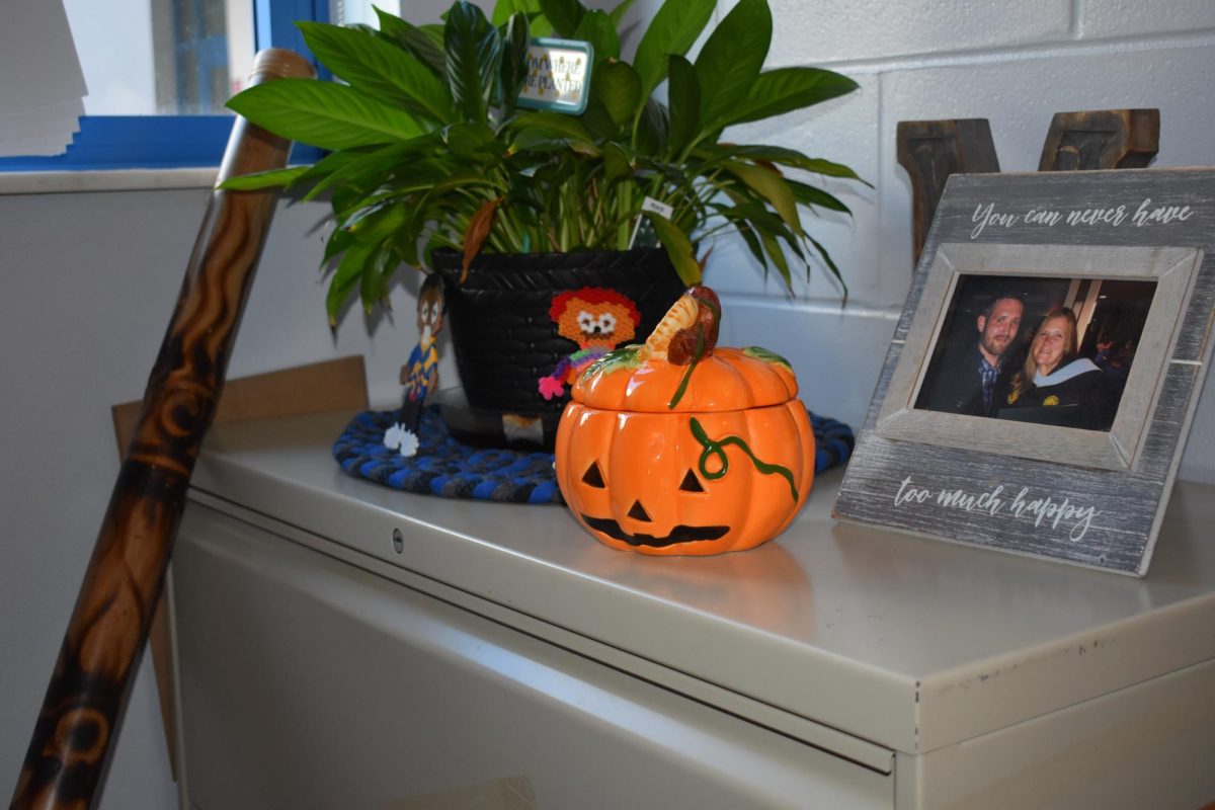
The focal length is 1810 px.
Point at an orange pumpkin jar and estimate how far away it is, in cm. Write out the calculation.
Location: (685, 440)
Opposite edges: (557, 470), (807, 416)
Size in pixels = sqrt((807 - 557)^2 + (470 - 416)^2) = 256 px
Real size ≈ 15.4 cm
Distance from the camera = focal length * real size / size in pixels = 1810 * 15.4 / 256 = 108.9 cm
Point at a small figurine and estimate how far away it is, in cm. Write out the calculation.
Location: (419, 369)
Opposite edges: (401, 455), (437, 277)
Size in pixels = sqrt((437 - 401)^2 + (455 - 277)^2) = 182 px
Real size ≈ 13.7 cm
Distance from the camera = focal length * real size / size in pixels = 1810 * 13.7 / 182 = 136.2 cm
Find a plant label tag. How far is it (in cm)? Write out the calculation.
Location: (558, 75)
Opposite edges: (548, 109), (567, 38)
Size in pixels = sqrt((567 - 548)^2 + (109 - 38)^2) = 73 px
Real size ≈ 5.1 cm
Distance from the camera = focal length * real size / size in pixels = 1810 * 5.1 / 73 = 126.5 cm
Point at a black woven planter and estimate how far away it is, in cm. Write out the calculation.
Location: (523, 321)
Opposite edges: (456, 350), (669, 260)
Size in pixels = sqrt((669 - 456)^2 + (350 - 260)^2) = 231 px
Real size ≈ 17.0 cm
Distance from the camera = focal length * real size / size in pixels = 1810 * 17.0 / 231 = 133.2 cm
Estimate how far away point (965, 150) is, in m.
1.233
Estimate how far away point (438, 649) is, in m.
1.183
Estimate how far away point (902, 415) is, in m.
1.154
